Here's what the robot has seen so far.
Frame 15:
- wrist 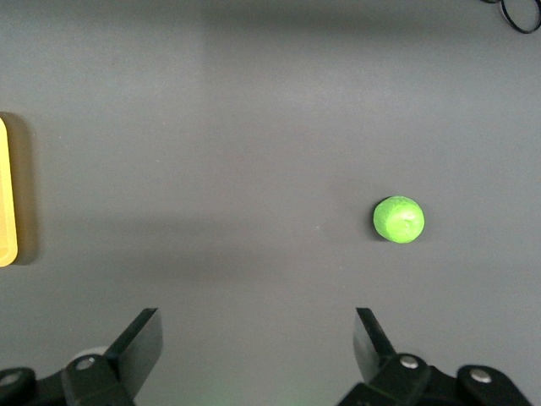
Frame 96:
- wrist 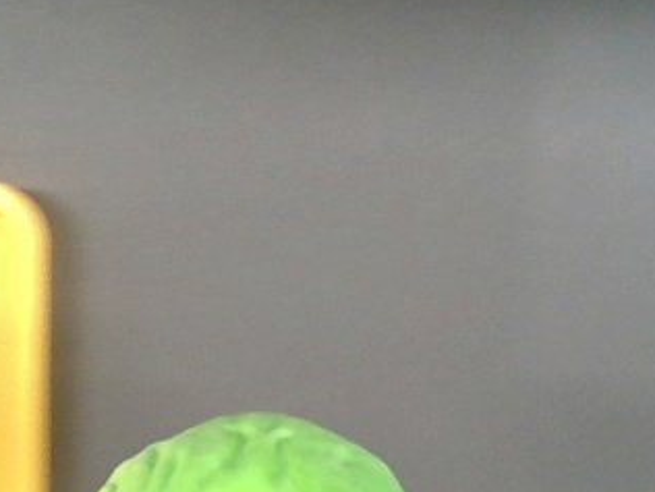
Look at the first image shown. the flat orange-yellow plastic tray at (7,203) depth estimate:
53.7 centimeters
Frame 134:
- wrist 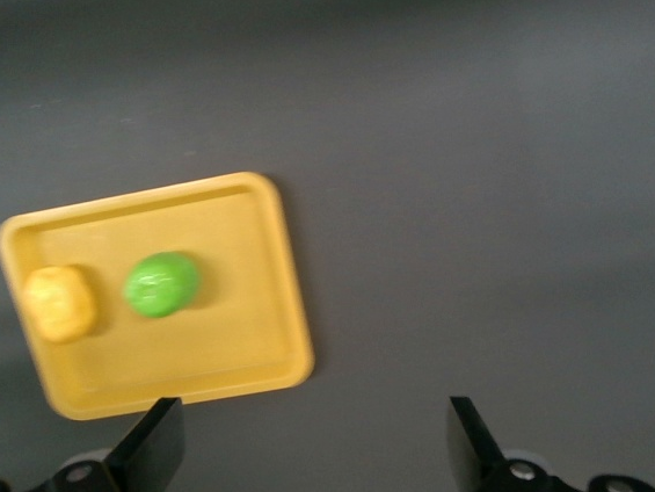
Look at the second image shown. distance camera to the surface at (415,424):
53.0 centimeters
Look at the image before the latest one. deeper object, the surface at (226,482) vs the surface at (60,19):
The surface at (60,19)
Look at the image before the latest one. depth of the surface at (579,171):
52.1 centimeters
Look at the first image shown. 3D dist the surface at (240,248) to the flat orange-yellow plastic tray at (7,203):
39.3 centimeters
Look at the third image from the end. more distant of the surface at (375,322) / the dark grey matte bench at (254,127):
The dark grey matte bench at (254,127)
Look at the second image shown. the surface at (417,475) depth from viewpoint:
53.4 centimeters
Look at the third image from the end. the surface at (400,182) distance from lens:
55.2 centimeters
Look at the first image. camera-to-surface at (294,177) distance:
54.9 centimeters
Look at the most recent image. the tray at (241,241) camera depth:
54.2 centimeters
